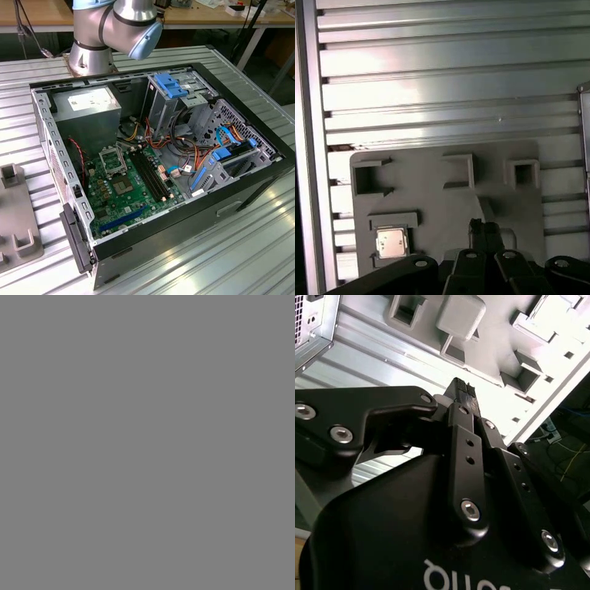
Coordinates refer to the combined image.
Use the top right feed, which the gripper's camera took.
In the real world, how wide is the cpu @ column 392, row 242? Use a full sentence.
For the cpu @ column 392, row 242, the width is 3.4cm.
